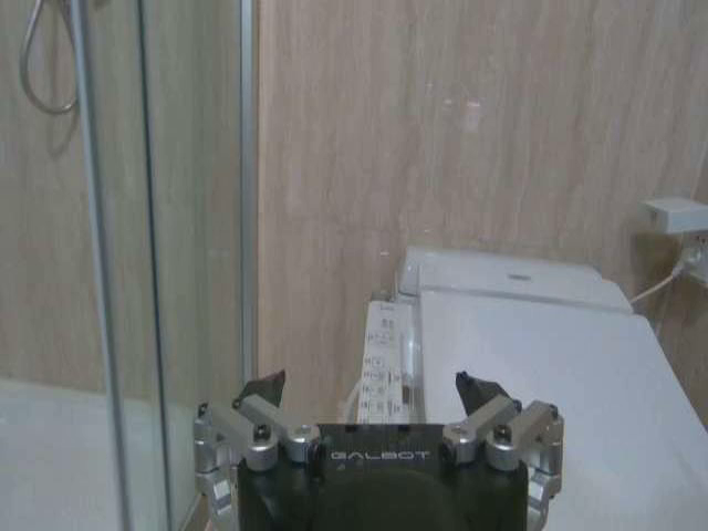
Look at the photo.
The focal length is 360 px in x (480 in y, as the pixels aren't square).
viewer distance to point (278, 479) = 13 centimeters
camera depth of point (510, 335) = 58 centimeters
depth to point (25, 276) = 99 centimeters
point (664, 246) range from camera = 89 centimeters
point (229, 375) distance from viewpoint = 93 centimeters
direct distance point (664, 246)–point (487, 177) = 46 centimeters
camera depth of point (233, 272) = 92 centimeters
